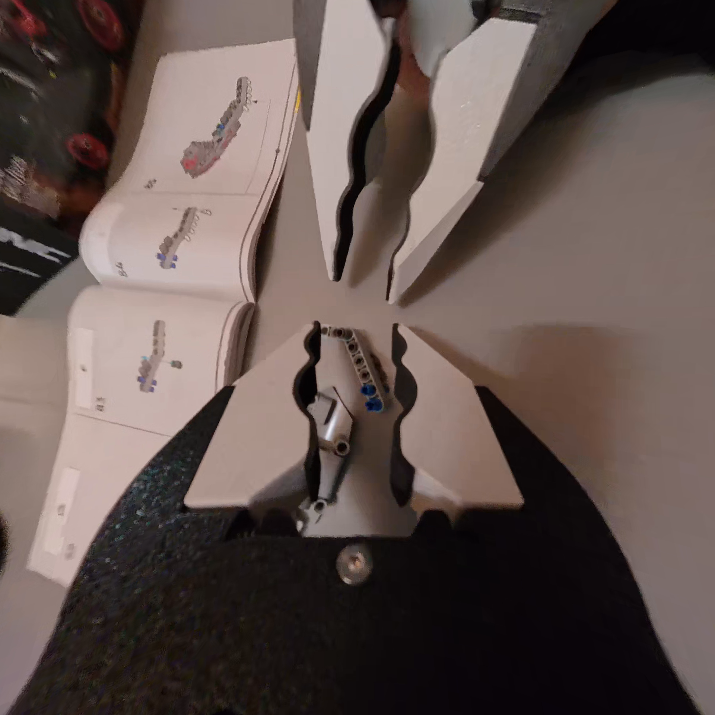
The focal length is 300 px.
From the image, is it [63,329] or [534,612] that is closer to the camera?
[534,612]

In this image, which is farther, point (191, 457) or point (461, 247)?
point (461, 247)

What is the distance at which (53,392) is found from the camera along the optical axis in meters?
0.22

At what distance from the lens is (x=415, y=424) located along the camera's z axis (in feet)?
0.27

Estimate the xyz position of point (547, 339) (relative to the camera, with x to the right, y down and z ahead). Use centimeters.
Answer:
(9.5, -0.9, 15.0)

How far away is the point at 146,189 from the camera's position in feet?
0.69

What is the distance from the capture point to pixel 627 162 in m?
0.15

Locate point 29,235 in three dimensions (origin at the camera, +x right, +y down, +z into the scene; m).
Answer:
(-0.218, -0.081, 0.200)

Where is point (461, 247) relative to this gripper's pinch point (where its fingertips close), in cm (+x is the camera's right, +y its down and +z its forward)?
(5.7, -4.6, 1.4)

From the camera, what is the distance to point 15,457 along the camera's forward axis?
0.22 metres

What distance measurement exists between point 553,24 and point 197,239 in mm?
185

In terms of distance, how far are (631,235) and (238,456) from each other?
0.20 m

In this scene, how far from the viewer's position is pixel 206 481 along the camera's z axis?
0.07m

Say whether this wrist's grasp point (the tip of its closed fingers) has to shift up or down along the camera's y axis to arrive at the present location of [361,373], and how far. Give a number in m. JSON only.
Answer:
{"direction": "down", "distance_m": 0.023}

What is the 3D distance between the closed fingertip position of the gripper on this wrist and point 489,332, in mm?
69

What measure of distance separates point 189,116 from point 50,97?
8.1 centimetres

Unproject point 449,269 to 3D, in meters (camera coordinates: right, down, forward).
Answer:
(0.051, -0.049, 0.166)

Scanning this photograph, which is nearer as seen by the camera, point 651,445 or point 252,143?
point 651,445

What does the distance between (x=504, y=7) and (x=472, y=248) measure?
9.0 centimetres

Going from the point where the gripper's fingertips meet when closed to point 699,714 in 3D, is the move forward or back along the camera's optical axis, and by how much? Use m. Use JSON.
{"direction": "back", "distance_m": 0.113}

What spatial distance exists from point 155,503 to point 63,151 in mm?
273

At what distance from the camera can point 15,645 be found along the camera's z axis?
195 mm

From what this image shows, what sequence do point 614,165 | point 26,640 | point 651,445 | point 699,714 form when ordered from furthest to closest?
point 26,640
point 614,165
point 651,445
point 699,714

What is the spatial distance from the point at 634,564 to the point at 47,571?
33.1cm

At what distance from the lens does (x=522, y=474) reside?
69 millimetres

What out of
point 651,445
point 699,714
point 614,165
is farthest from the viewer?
point 614,165

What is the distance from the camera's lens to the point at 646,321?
0.14 meters
